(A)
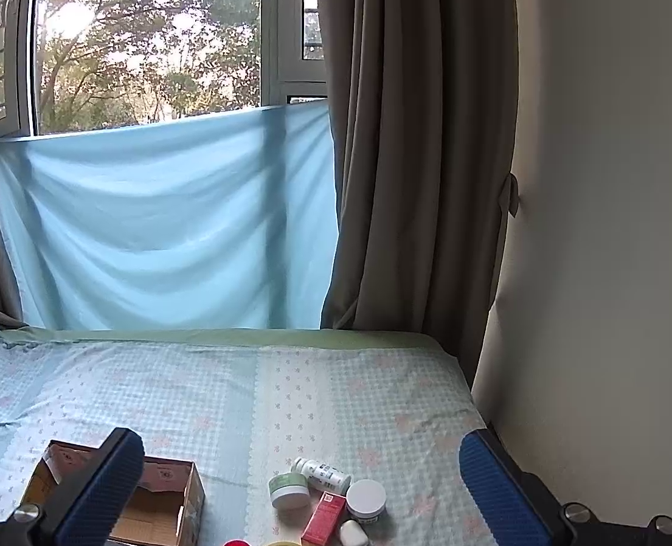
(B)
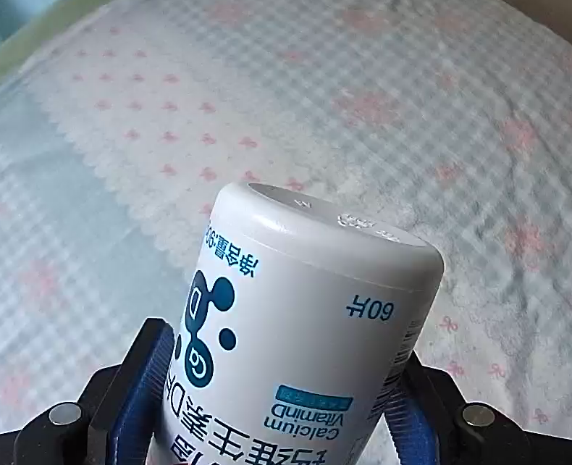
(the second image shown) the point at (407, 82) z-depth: 43.6 centimeters
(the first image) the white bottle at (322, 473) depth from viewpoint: 58.0 centimeters
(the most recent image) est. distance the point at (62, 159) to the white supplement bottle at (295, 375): 44.1 centimeters
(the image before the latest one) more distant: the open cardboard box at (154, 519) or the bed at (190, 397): the bed
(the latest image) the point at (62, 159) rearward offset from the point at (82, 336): 6.3 centimeters
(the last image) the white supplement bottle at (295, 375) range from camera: 7.2 centimeters
